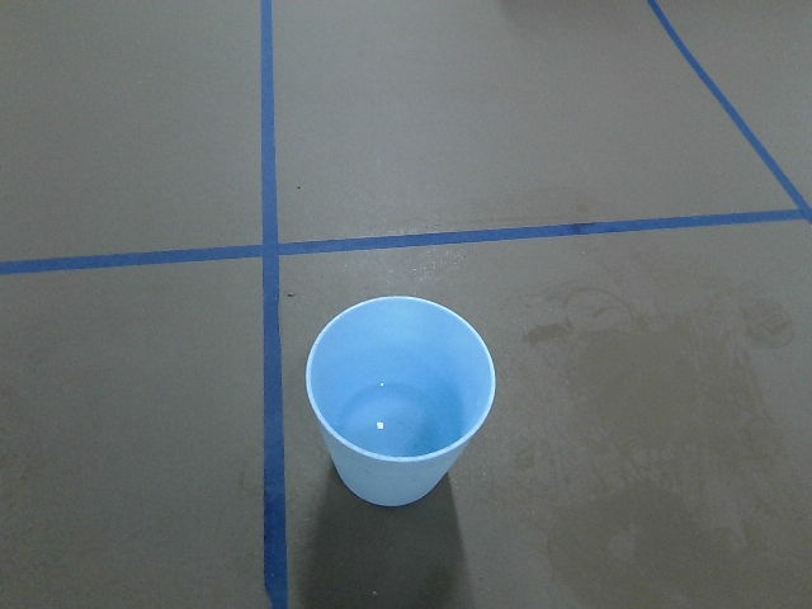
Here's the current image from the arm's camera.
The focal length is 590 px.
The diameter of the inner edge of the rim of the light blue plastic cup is 7.4 cm.
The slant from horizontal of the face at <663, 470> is 0°.
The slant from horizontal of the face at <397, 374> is 81°.
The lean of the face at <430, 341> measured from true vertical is 7°.
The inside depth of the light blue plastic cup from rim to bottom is 7.9 cm.
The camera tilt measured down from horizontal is 54°.
